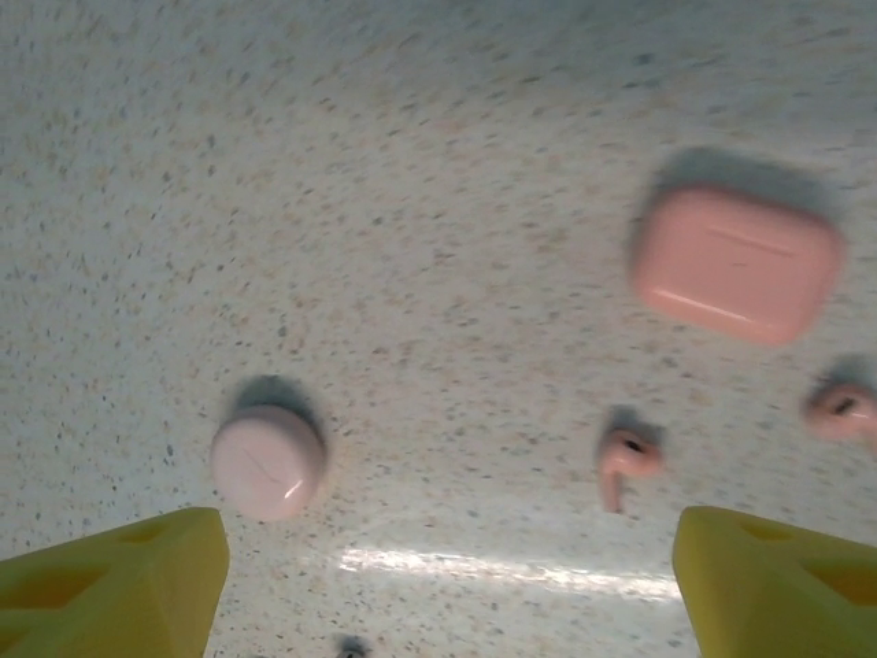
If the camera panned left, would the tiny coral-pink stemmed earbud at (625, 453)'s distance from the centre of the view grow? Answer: Yes.
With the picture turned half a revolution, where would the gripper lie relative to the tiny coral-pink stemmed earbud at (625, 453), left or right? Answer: Right.
